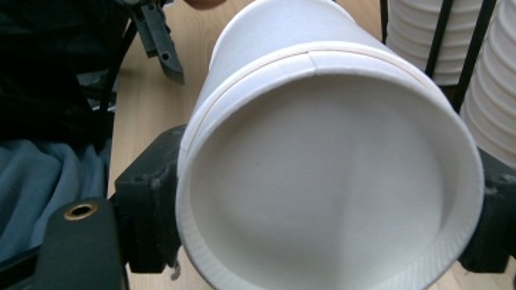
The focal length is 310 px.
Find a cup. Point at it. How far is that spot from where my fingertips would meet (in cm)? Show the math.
Where the fingertips would meet: pixel (303, 150), depth ≈ 11.2 cm
Cup: pixel (320, 191), depth ≈ 6.8 cm
Forward = object depth − fingertip depth = 6.8 − 11.2 = -4.4 cm
Right of the fingertips ≈ 0.0 cm
Down from the fingertips ≈ 0.6 cm
Total distance = √(forward² + right² + down²) = √((-4.4)² + 0.0² + 0.6²) = 4.4 cm
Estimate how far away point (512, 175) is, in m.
0.070
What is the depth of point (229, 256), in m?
0.073
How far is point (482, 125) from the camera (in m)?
0.193
